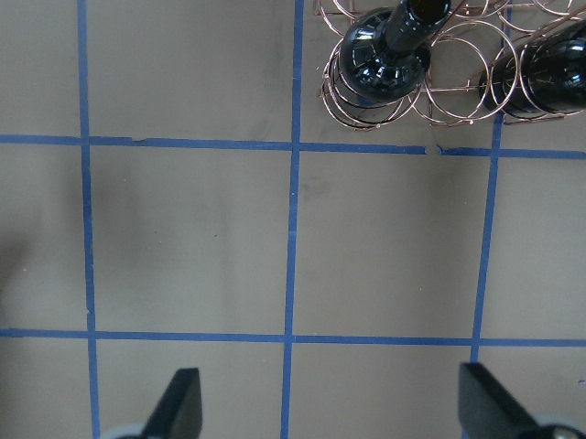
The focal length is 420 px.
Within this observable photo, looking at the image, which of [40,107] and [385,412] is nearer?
[40,107]

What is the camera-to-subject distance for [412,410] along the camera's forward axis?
0.55 metres

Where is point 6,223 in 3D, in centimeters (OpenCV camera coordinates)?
(-34.9, 0.8, 50.4)

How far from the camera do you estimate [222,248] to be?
1.688 ft

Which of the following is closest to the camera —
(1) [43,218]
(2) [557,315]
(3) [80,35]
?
(3) [80,35]

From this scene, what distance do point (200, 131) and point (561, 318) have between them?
1.664 ft

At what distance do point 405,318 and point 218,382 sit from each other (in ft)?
0.82

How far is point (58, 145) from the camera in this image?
1.613ft

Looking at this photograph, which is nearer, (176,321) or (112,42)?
(112,42)

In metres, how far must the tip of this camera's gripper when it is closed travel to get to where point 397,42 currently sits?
0.21

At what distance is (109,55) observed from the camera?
0.48 metres

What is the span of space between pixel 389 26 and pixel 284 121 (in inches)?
9.23

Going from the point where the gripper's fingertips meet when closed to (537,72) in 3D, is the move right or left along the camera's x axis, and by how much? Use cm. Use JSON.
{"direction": "right", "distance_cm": 19.8}

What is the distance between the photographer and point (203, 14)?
0.47m

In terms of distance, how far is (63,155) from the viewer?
0.49 meters

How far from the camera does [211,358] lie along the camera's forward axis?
21.10 inches

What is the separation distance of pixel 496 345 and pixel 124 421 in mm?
491

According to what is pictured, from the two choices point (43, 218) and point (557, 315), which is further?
point (557, 315)

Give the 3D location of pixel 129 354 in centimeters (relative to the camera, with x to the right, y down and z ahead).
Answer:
(-21.3, 17.4, 53.3)

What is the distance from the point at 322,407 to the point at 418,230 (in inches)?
10.29

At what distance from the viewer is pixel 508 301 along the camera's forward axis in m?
0.53

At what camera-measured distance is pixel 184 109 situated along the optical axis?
489 millimetres

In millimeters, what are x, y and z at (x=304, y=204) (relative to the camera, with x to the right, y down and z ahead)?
(7, -15, 509)

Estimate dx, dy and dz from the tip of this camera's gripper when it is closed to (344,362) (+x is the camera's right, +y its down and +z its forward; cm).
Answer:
(4.9, 12.7, 38.1)

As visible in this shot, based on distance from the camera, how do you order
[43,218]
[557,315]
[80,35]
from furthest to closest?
[557,315] → [43,218] → [80,35]

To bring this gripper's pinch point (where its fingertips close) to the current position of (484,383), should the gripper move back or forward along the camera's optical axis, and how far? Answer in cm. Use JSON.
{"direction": "back", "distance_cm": 3.2}

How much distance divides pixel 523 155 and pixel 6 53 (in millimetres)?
610
